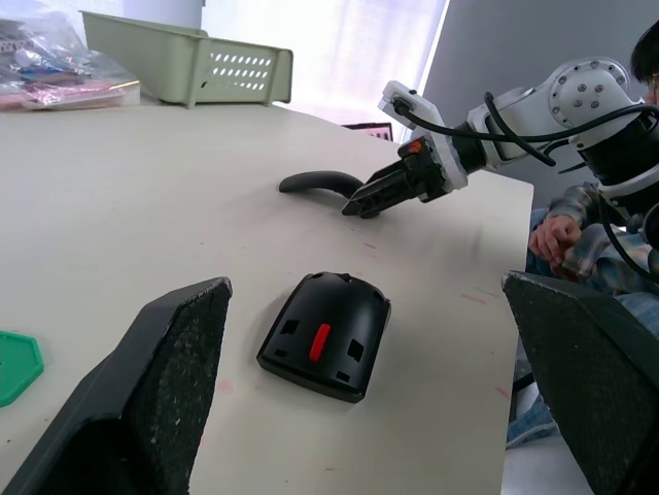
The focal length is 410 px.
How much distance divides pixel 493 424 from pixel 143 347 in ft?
0.658

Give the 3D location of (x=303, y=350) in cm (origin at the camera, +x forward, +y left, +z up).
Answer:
(20.4, 1.3, -5.0)

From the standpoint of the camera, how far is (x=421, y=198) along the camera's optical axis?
16.00 inches

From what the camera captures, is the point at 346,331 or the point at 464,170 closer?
the point at 346,331

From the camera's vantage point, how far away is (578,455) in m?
0.074

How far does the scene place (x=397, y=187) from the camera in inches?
15.57

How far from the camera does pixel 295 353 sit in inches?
7.98

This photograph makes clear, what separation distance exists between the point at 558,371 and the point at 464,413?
0.148m

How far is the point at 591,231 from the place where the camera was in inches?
30.55

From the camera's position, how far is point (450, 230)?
0.438 metres

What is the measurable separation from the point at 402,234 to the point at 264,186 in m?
0.163

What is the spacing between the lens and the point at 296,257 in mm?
324

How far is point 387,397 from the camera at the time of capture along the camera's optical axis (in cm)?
21.2

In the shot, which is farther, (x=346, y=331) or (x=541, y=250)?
(x=541, y=250)

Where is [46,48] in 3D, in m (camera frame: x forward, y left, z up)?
(0.594, 0.423, 0.302)

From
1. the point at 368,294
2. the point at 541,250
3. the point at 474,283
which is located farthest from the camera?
the point at 541,250

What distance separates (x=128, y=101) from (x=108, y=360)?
70.2 cm

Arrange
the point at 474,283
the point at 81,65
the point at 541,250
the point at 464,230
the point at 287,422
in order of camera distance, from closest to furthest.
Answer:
the point at 287,422, the point at 474,283, the point at 464,230, the point at 81,65, the point at 541,250

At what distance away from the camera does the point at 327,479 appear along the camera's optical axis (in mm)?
165

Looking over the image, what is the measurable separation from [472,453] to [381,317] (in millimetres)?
85

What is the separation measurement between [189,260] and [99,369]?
0.235 metres

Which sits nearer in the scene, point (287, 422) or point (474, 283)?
point (287, 422)

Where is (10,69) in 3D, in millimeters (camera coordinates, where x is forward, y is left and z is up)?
(534, 428, 244)
